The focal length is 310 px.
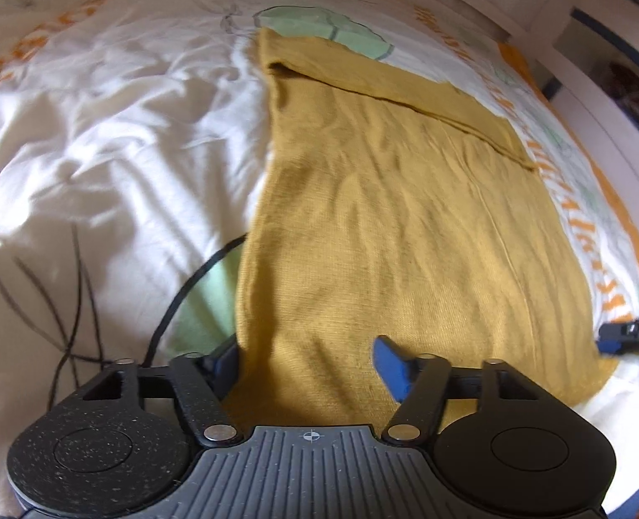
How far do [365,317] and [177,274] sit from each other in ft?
0.308

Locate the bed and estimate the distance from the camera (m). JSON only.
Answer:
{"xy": [118, 129], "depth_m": 0.154}

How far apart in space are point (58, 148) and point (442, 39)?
924mm

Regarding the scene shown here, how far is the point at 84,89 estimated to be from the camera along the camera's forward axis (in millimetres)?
164

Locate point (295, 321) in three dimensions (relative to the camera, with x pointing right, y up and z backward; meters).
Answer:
(-0.011, -0.028, -0.141)

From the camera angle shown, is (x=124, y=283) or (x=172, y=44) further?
(x=172, y=44)

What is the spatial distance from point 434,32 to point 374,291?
0.921 m

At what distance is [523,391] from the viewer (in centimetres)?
7.4

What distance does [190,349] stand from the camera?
0.409ft

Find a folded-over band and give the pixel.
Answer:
(381,87)

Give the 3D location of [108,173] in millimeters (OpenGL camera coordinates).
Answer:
(-113, 48, -136)

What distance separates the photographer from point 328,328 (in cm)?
14.4

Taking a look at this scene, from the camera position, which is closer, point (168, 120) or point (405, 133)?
point (168, 120)

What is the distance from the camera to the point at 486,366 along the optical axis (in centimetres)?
8.9

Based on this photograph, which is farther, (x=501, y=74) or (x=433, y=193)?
(x=501, y=74)

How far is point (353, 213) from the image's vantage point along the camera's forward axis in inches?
7.39

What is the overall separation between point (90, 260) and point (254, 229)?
0.279 ft

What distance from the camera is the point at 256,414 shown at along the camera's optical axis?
0.116 m

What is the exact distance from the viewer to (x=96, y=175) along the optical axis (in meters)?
0.131

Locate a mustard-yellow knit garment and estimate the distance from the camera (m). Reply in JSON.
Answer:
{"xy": [398, 225], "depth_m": 0.196}
